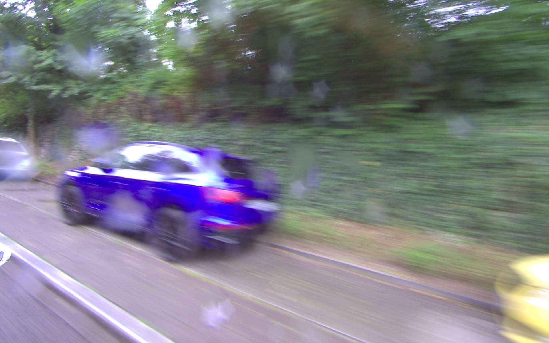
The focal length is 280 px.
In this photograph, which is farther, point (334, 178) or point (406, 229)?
point (334, 178)

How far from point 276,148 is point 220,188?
3.50 m

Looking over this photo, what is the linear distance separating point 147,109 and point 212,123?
2703 millimetres

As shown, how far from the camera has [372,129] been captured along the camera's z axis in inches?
237

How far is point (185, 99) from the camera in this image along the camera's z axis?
8583 millimetres

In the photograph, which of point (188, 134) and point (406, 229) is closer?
point (406, 229)

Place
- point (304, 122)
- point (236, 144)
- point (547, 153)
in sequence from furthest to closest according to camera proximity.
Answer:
1. point (236, 144)
2. point (304, 122)
3. point (547, 153)

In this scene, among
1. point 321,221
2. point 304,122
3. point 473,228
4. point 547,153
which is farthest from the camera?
point 304,122

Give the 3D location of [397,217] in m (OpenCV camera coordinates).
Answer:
(2.42, 0.73, 5.60)

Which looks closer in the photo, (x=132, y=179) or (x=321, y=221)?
(x=132, y=179)

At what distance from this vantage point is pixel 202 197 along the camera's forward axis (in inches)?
146

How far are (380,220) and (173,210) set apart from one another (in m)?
3.98

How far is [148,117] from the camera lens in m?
9.64

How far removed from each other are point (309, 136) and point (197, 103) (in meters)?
3.77

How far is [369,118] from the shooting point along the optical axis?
19.7 feet

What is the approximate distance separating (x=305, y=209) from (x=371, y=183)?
158 cm

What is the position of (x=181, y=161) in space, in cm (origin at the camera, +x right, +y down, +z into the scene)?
(-138, -25, 413)

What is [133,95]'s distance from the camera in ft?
32.3

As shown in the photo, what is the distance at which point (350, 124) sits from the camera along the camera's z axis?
610 cm

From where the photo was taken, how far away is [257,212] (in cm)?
419

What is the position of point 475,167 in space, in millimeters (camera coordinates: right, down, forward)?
(3432, -199, 4846)

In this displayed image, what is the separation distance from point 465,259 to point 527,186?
1566 mm

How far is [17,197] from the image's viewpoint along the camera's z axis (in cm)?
753
